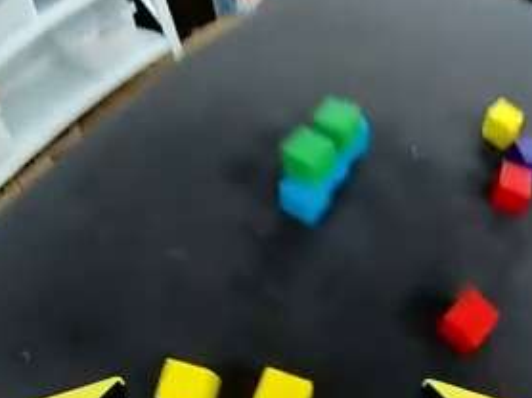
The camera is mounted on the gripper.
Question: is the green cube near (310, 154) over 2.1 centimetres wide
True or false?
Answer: true

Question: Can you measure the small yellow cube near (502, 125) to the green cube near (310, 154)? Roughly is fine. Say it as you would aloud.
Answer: twenty centimetres

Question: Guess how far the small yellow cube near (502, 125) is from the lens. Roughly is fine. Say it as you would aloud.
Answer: thirty-three centimetres

